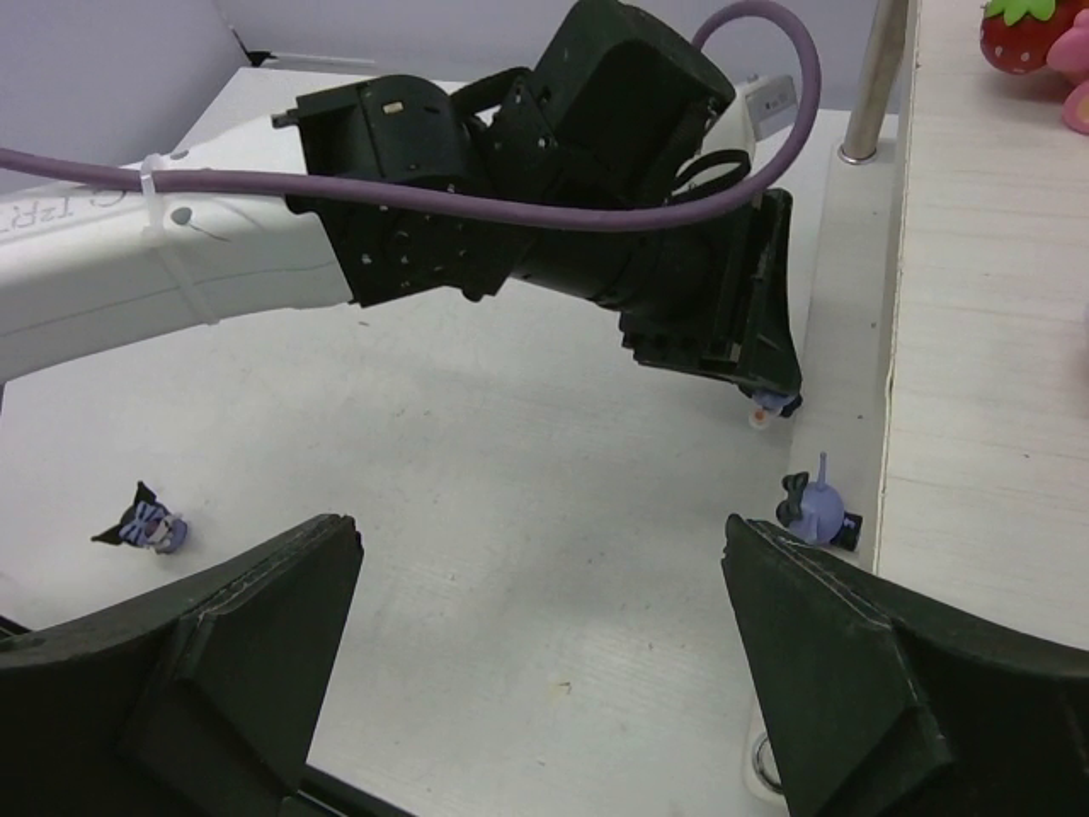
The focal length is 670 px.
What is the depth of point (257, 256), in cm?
24.2
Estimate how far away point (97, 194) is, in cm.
23.5
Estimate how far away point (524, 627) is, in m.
0.467
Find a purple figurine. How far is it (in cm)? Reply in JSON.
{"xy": [814, 514], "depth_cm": 36.5}
